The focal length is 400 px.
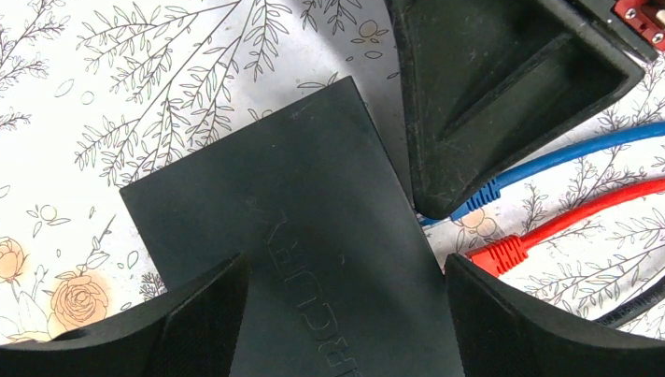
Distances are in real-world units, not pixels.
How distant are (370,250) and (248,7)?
116mm

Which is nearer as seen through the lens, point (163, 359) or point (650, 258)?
point (163, 359)

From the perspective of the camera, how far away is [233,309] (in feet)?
0.418

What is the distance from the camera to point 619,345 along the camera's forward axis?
0.057 meters

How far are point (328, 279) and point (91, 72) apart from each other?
0.140 meters

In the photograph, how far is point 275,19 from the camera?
17.6 cm

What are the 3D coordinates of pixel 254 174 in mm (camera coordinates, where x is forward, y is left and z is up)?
(152, 29, 5)

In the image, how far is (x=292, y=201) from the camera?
15.1cm

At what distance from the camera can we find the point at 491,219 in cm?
16.8

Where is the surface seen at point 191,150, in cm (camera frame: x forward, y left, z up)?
(18.1, 6.2, 1.7)

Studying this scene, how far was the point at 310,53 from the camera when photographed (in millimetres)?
175

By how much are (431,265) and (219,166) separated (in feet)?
0.288

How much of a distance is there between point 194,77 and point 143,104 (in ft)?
0.086

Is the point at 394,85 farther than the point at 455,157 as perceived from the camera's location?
Yes

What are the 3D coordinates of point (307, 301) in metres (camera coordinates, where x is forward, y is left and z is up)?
(0.151, 0.009, -0.043)

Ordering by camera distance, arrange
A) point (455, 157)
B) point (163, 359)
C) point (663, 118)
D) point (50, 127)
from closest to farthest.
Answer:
point (163, 359), point (455, 157), point (663, 118), point (50, 127)

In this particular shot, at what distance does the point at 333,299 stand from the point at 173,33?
133 millimetres

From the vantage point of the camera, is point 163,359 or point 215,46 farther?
point 215,46

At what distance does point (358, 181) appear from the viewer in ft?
0.488

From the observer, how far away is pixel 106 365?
63 mm

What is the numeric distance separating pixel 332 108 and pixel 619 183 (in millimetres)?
125

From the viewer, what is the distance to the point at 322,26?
17.4 centimetres

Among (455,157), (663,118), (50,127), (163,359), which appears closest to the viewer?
(163,359)
